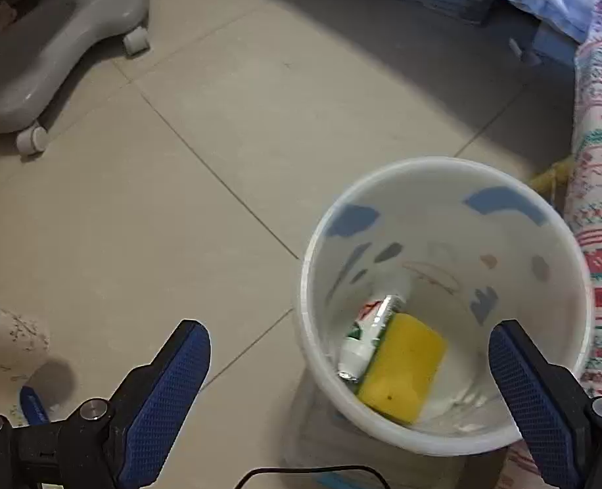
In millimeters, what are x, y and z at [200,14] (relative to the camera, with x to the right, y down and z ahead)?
(-249, -523, 810)

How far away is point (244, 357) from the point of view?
50.0 centimetres

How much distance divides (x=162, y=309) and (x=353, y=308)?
298 mm

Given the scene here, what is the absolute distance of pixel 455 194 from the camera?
0.263 metres

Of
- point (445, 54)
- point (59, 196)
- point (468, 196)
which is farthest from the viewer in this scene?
point (445, 54)

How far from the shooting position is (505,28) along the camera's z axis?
74.1cm

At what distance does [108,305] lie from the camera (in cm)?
53.9

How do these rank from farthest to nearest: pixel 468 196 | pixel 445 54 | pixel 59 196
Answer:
pixel 445 54, pixel 59 196, pixel 468 196

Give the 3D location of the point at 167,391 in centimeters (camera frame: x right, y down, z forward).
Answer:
(-3.2, 3.5, 8.8)

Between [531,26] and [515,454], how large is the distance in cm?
90.3

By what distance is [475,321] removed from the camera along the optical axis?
360 millimetres

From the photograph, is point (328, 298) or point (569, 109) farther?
point (569, 109)

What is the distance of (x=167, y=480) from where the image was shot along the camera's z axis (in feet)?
1.442

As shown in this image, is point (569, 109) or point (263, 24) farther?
point (263, 24)

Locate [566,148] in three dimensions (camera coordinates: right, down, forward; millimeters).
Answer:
(474, -169, 598)

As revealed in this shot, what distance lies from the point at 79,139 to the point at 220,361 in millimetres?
503

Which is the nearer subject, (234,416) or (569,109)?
(234,416)

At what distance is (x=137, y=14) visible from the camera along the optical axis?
0.722 m

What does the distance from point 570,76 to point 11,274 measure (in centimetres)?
116.2

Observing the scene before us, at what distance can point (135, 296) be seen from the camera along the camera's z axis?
54.2 centimetres

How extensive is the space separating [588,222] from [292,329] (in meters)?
0.371

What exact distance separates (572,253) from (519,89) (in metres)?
0.603

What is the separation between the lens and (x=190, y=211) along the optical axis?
1.942 ft
